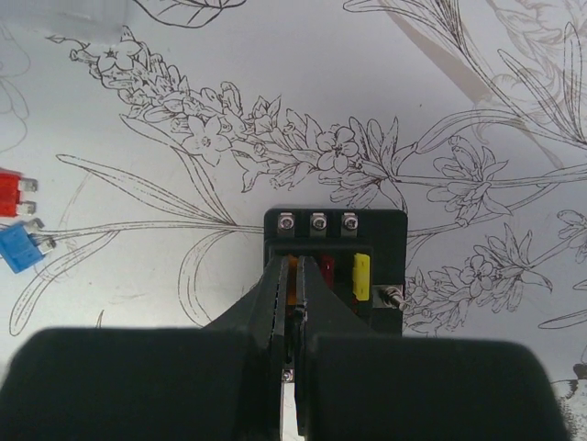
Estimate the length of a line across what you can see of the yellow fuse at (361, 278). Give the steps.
Physical size ≈ 2.0 cm
Edges: (361, 254), (361, 300)
Size in pixels = 300 - 254 = 46 px
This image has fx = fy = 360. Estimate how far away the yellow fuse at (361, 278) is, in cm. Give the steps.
Distance from the camera = focal length · physical size / size in pixels = 360 · 2.0 / 46 = 15.7 cm
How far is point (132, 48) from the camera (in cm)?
15.7
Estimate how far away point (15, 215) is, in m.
0.155
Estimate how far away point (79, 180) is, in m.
0.159
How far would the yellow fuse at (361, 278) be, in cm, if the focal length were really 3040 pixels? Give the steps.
Distance from the camera = focal length · physical size / size in pixels = 3040 · 2.0 / 46 = 132.2 cm
